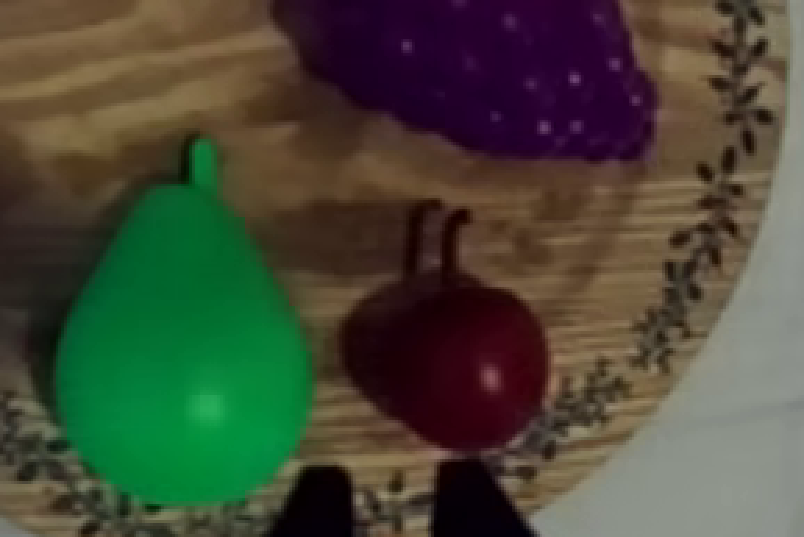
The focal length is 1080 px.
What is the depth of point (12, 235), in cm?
30.5
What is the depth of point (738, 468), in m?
0.40
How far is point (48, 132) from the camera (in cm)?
30.4
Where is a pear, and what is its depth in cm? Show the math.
Pixel: (179, 354)
Edge pixels: (114, 240), (242, 496)
Apparent size = sqrt((242 - 114)^2 + (496 - 240)^2) = 286 px
Actual size ≈ 7.8 cm
Depth = focal length * actual size / apparent size = 1080 * 7.8 / 286 = 29.5 cm
